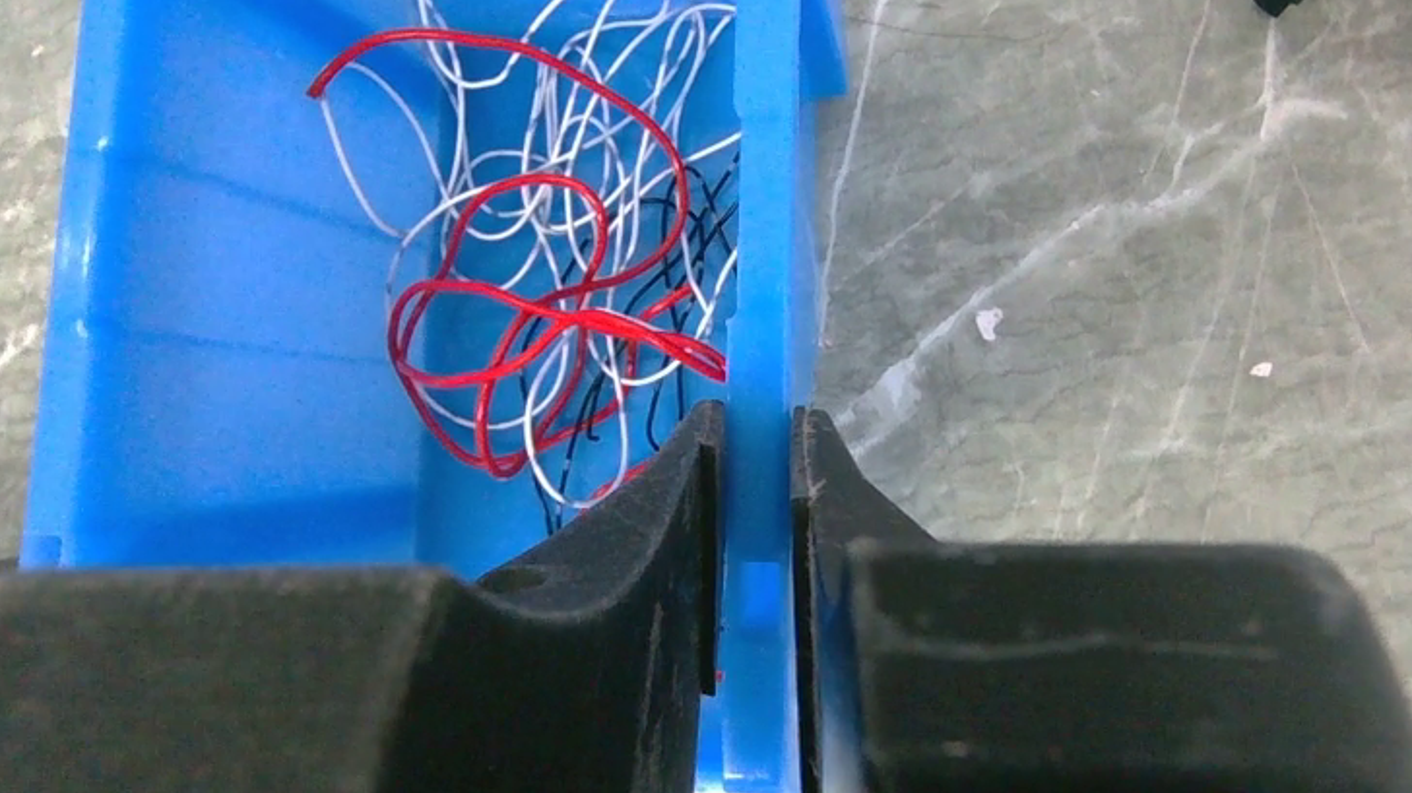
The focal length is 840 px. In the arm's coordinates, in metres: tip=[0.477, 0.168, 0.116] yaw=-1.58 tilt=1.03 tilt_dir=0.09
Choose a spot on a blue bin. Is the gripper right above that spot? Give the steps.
Blue bin: pixel (237, 450)
Going straight down, the gripper lands at: (766, 431)
Offset right in the image ~ -0.137 m
Offset up in the image ~ -0.004 m
Image right, in the arm's axes = (cos(yaw), sin(yaw)) = (cos(-1.58), sin(-1.58)) = (-0.009, -1.000)
Image up, in the arm's axes = (-sin(yaw), cos(yaw)) = (1.000, -0.009)
Move = offset right * image right + offset up * image up = -0.137 * (-0.009, -1.000) + (-0.004) * (1.000, -0.009) = (-0.003, 0.137) m
Goal = tip + move = (0.477, 0.168) + (-0.003, 0.137) = (0.474, 0.305) m
Length of the move = sqrt((-0.003)**2 + 0.137**2) = 0.137 m
Lined up (within 0.02 m)? 0.137 >= 0.02, so no
